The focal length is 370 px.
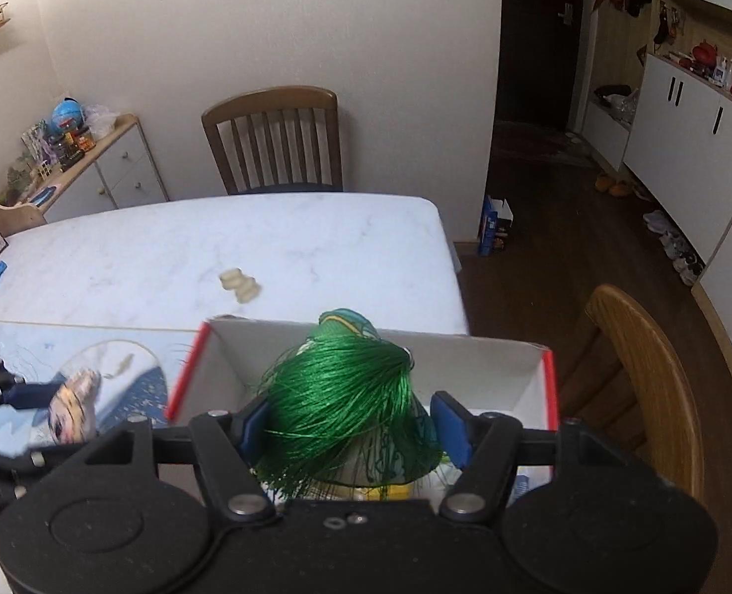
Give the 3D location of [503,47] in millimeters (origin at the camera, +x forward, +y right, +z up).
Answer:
(2056, 975, 1776)

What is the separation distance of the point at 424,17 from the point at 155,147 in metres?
1.07

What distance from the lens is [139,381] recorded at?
1.230 feet

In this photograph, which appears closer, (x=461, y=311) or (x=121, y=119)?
(x=461, y=311)

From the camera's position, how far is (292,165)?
1.22 meters

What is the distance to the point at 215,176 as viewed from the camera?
130.7 cm

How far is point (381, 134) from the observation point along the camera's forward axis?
1.19 meters

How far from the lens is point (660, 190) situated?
1.53 metres

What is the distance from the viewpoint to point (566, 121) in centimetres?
242.0

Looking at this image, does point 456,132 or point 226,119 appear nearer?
point 226,119

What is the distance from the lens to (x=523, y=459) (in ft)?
0.27

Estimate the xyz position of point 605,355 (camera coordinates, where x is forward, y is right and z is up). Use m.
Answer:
(0.511, 0.395, -0.091)

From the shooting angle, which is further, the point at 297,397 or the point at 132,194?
the point at 132,194

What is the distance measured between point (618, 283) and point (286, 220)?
5.113 feet

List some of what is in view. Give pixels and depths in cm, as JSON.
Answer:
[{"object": "blue patterned mat", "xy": [67, 360], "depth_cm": 39.8}, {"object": "green tasselled ornament", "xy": [335, 400], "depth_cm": 11.1}]

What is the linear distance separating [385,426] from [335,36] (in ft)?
3.88

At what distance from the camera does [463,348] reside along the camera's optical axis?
27.0 centimetres

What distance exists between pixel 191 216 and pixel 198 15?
829mm
